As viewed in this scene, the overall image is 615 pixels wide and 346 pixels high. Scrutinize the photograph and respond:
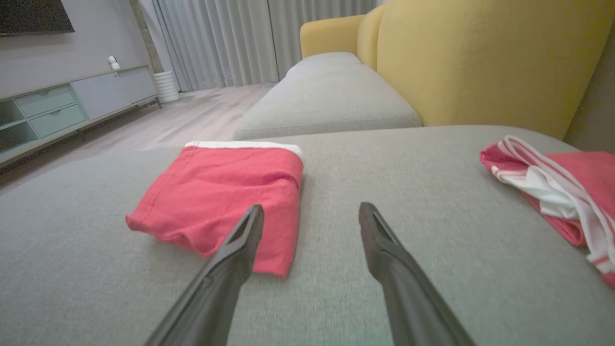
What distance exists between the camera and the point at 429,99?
25.64 inches

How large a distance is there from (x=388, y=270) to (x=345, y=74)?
46.69 inches

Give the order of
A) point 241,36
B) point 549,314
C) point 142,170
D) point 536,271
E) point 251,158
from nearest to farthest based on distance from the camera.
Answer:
point 549,314 → point 536,271 → point 251,158 → point 142,170 → point 241,36

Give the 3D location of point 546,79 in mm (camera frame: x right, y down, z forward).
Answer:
(515, -245, 485)

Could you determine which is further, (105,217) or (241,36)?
(241,36)

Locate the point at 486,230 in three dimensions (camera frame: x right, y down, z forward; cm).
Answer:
(16.4, 3.5, 21.3)

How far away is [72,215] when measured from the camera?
308 millimetres

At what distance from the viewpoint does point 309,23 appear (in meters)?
2.63

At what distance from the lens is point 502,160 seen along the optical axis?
0.27m

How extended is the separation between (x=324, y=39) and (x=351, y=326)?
302.9 cm

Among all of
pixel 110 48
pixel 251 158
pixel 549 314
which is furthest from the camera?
pixel 110 48

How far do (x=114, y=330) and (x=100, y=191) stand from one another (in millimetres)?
266

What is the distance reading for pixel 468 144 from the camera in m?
0.35

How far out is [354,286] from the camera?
186mm

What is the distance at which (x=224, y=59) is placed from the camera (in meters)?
3.57

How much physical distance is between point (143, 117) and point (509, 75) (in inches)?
124.96

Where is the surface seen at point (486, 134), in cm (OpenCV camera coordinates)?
(30.2, -9.8, 39.2)

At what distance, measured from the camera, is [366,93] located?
78.1cm

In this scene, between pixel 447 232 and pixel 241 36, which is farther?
pixel 241 36

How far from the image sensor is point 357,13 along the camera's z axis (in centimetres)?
316.4

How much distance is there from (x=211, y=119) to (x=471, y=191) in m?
2.29

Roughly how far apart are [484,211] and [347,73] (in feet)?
3.51
